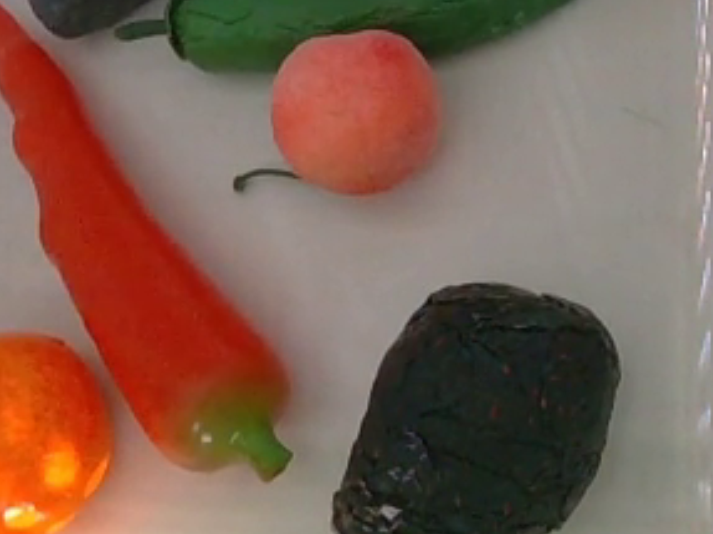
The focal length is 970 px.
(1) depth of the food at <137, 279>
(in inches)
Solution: 10.8in
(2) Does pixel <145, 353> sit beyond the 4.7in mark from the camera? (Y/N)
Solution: Y
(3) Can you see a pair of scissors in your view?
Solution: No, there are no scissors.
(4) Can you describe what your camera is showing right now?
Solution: Several items that look like fruit and vegetables, including a long red pepper, a pinkish round fruit and a wrinkled dark object, lie on a pale surface.
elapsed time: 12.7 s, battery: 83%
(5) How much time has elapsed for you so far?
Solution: 12.7 s
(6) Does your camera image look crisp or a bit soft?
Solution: A bit soft and grainy.
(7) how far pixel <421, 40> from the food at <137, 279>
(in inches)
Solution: 4.1in
